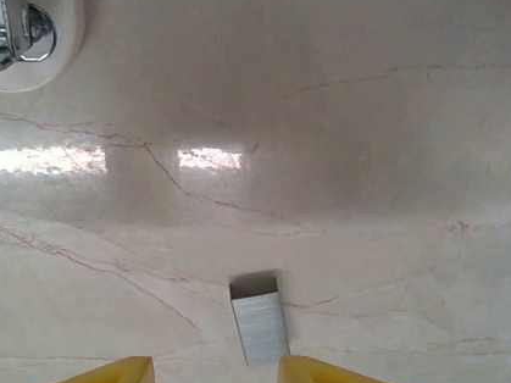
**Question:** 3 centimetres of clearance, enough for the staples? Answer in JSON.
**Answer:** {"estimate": true}

